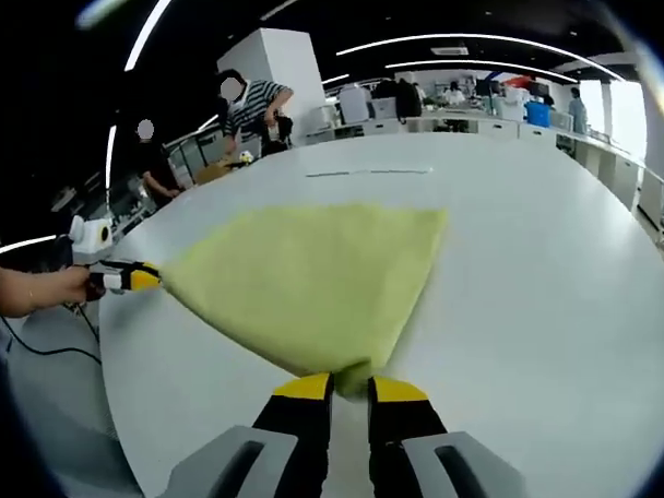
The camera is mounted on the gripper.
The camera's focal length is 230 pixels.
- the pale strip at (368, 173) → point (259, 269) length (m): 0.322
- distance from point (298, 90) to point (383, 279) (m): 3.259
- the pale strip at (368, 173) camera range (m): 0.458
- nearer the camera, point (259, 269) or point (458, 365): point (458, 365)
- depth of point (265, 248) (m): 0.269
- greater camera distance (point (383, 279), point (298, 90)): point (298, 90)
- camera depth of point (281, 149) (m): 1.530
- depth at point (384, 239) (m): 0.222
